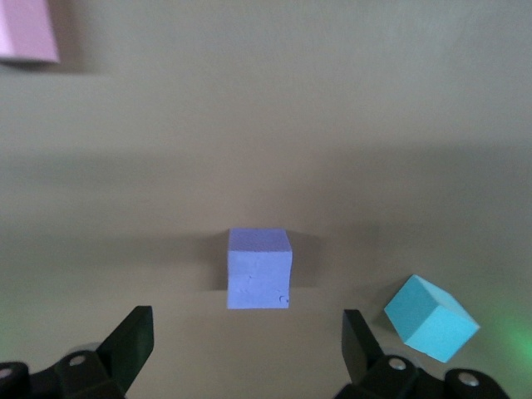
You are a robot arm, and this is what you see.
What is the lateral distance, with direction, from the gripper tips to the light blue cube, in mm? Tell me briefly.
From here, 180 mm right.
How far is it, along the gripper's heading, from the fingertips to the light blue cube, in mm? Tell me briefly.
162 mm in the pointing direction.
